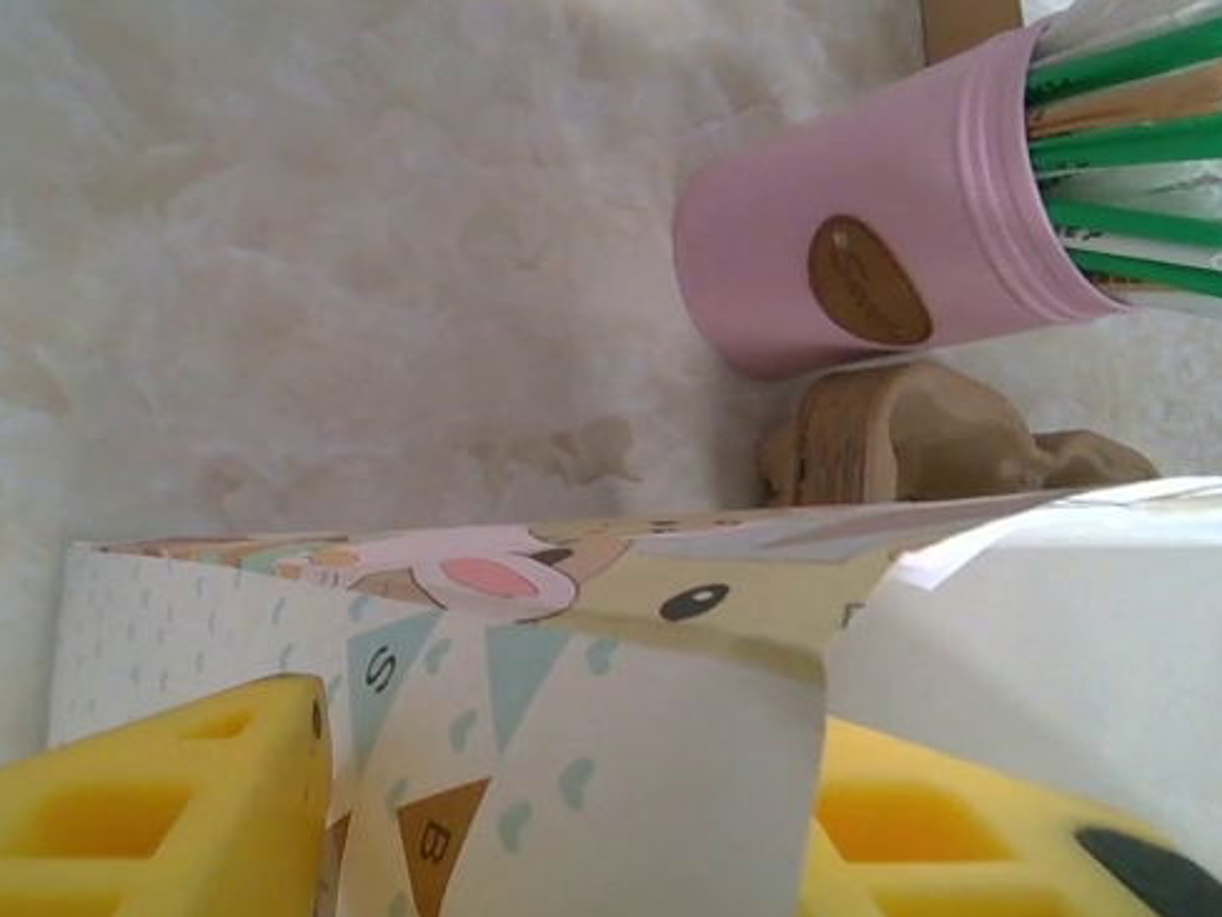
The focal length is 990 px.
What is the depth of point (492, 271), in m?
0.376
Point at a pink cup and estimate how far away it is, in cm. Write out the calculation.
Position in the image: (877, 231)
Endpoints: (844, 110), (916, 348)
Size in pixels = sqrt((916 - 844)^2 + (348 - 110)^2) = 249 px
True size ≈ 9.2 cm
Depth = focal length * true size / size in pixels = 990 * 9.2 / 249 = 36.6 cm
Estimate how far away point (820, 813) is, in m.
0.071
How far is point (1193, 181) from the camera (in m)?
0.262
